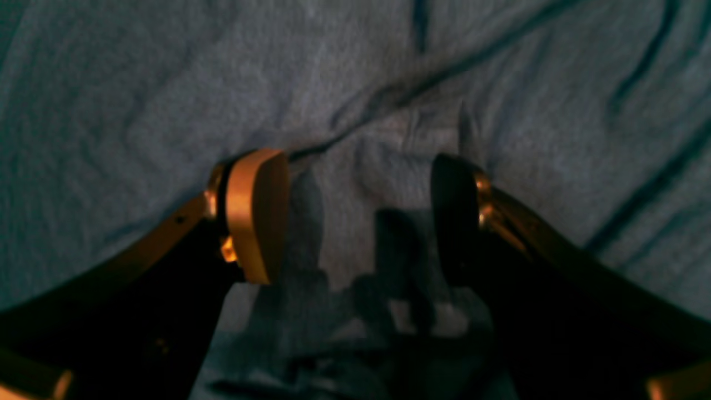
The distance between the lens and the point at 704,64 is 11 cm.
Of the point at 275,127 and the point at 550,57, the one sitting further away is the point at 275,127.
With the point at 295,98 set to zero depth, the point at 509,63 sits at -2 cm.
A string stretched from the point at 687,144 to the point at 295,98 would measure 16 cm.
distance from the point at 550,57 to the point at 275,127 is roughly 12 cm
